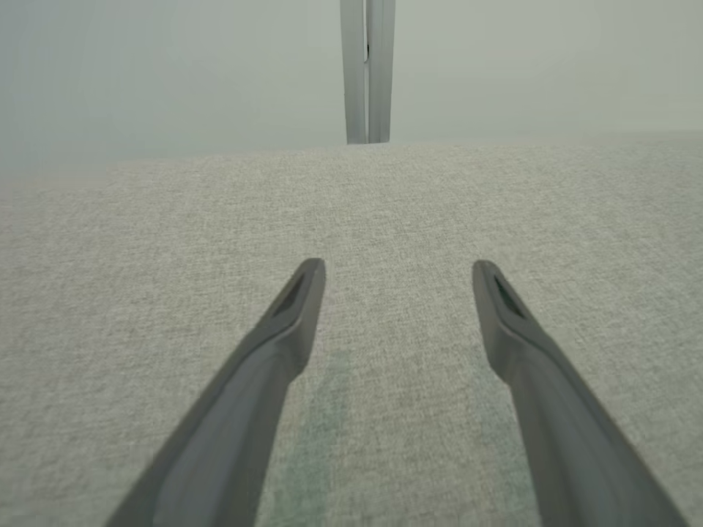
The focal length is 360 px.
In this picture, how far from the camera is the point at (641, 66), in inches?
Roughly 23.2 in.
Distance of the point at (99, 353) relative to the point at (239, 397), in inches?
Somewhere around 3.9 in.
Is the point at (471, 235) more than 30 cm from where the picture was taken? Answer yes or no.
No.
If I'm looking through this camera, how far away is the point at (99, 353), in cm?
13.6 cm from the camera.
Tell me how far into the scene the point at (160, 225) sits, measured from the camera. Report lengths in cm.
Somewhere near 19.7 cm.
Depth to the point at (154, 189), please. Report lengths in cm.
Looks like 23.7 cm.
